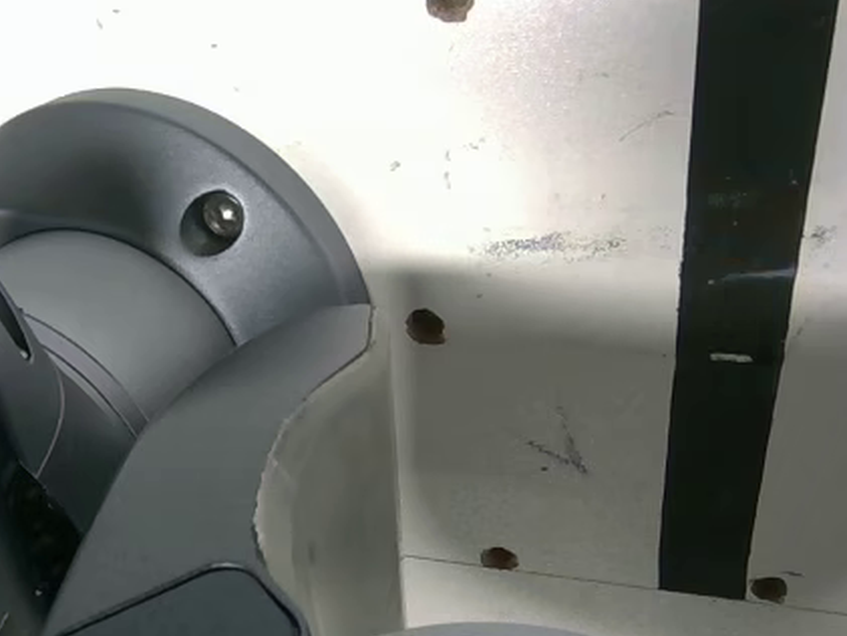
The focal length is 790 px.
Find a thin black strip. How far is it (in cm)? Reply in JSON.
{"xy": [749, 246], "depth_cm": 14.3}
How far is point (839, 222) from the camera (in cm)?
13.6
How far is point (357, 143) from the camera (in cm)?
15.4
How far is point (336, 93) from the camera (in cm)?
15.0
